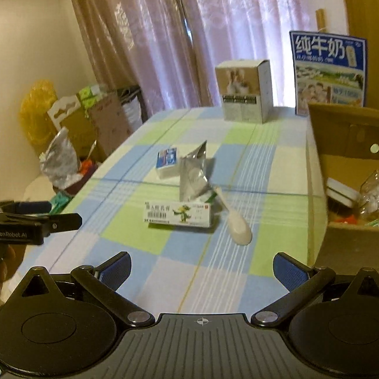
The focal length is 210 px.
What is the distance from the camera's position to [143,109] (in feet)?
5.665

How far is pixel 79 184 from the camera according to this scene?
108.0 centimetres

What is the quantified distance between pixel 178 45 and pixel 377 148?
1.435 m

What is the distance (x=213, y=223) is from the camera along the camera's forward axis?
372 mm

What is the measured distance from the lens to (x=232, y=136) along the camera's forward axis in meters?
0.585

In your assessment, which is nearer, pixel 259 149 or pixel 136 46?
pixel 259 149

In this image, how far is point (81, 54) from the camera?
1.558 m

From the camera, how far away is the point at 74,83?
1630 mm

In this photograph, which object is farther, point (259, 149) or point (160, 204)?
point (259, 149)

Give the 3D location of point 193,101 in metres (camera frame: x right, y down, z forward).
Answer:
(0.022, -0.675, 1.589)

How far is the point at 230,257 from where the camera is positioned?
312 millimetres

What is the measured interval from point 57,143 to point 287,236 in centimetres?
123.2

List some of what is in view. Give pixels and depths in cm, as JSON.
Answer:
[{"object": "blue milk case", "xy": [329, 72], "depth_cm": 44.4}, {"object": "beige product box", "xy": [245, 92], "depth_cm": 56.8}]

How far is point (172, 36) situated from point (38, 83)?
3.417 ft

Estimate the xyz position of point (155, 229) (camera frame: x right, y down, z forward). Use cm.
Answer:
(-6.3, 7.3, 39.4)

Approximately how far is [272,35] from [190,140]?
111.7 centimetres

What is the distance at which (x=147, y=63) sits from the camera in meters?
1.486

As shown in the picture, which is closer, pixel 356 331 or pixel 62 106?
pixel 356 331
